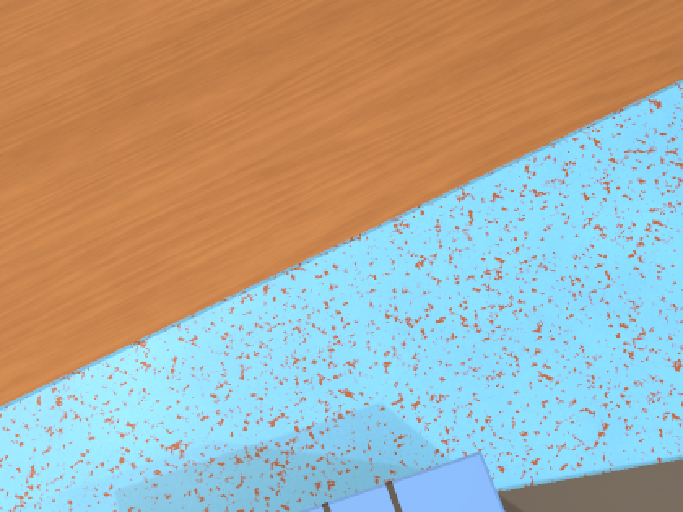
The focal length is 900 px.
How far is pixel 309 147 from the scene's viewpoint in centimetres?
120.3

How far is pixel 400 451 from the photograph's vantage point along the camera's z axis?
24.4 centimetres

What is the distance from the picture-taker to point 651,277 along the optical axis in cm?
26.0

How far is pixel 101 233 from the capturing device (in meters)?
1.167

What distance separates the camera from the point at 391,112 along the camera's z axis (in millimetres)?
1218

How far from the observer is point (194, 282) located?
113.4cm

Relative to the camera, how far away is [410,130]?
3.955 feet

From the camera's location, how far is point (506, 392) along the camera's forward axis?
9.80 inches
